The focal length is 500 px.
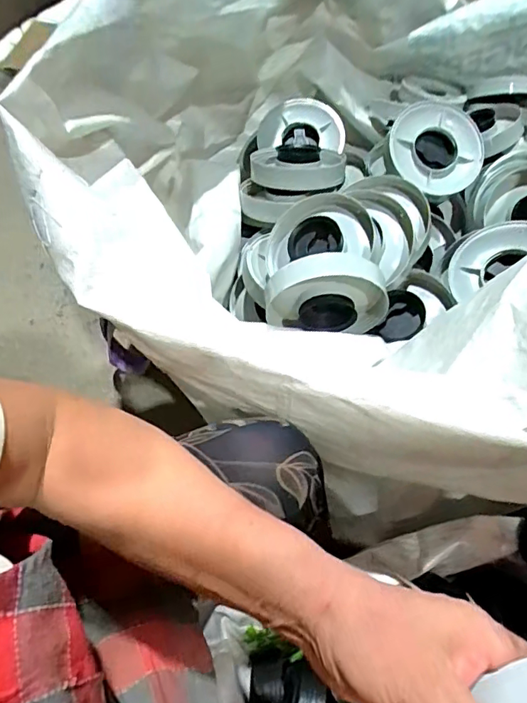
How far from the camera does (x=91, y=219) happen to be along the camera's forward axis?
0.459m

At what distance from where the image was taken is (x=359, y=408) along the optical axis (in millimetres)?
377

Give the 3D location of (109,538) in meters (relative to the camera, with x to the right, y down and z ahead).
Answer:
(-0.090, 0.109, 0.294)

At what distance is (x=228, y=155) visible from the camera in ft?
3.365

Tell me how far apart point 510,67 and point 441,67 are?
0.156m

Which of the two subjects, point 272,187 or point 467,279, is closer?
point 467,279

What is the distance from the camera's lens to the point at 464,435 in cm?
36.1

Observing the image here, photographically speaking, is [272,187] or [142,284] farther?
[272,187]

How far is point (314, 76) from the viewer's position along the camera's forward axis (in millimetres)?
1001

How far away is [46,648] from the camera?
0.234m

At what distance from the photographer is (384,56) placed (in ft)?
3.880

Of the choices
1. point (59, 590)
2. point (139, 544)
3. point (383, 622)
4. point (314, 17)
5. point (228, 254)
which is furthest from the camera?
point (314, 17)

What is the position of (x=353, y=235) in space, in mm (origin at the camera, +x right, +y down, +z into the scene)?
(126, -162, 702)

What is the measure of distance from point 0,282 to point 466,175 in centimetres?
107.1

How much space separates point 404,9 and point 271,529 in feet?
3.930

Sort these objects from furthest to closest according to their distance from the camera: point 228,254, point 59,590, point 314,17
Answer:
1. point 314,17
2. point 228,254
3. point 59,590

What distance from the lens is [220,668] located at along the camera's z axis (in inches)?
19.08

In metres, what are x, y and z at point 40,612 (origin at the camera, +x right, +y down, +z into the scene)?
(-0.106, 0.124, 0.238)

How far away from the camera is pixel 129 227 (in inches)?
18.75

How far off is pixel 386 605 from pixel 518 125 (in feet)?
3.045

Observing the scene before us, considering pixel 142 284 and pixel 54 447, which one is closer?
pixel 54 447

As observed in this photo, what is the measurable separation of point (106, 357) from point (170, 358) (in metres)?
0.581

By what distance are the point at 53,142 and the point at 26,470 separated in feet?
1.318
